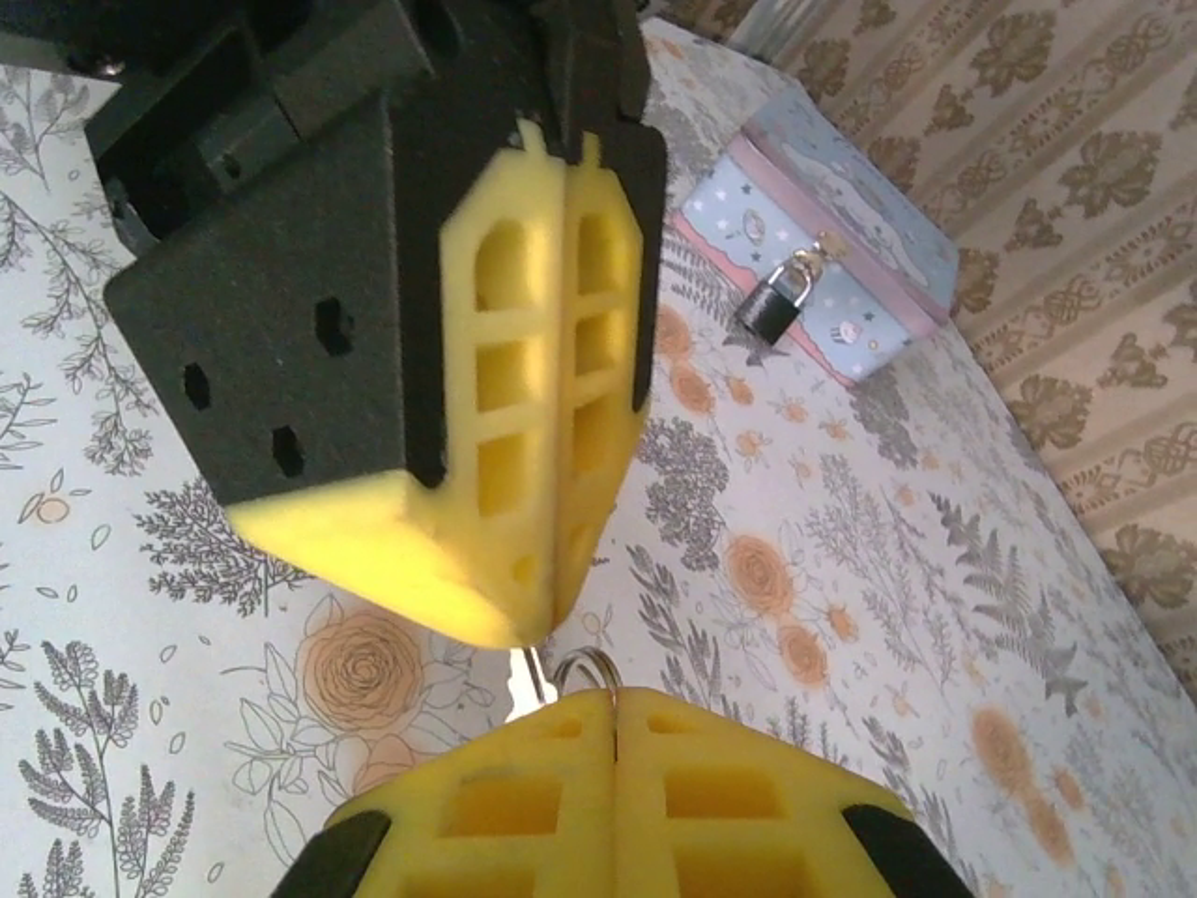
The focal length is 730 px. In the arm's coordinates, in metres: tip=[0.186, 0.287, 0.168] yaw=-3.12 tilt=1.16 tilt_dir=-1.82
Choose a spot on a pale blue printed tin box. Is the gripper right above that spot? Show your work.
Pale blue printed tin box: pixel (792, 178)
Going straight down, the gripper lands at: (311, 872)
Gap right in the image ≈ 0.178 m
Gap up in the image ≈ 0.359 m
Image right, in the arm's axes = (cos(yaw), sin(yaw)) = (cos(-3.12), sin(-3.12)) = (-1.000, -0.022)
Image up, in the arm's axes = (-sin(yaw), cos(yaw)) = (0.022, -1.000)
Move = gap right × image right + gap up × image up = 0.178 × (-1.000, -0.022) + 0.359 × (0.022, -1.000) = (-0.170, -0.363) m
Target = tip + move = (0.186, 0.287) + (-0.170, -0.363) = (0.016, -0.076) m
Length of the move = √((-0.170)² + (-0.363)²) = 0.401 m
Lined up (within 0.02 m)? 0.401 ≥ 0.02, so no
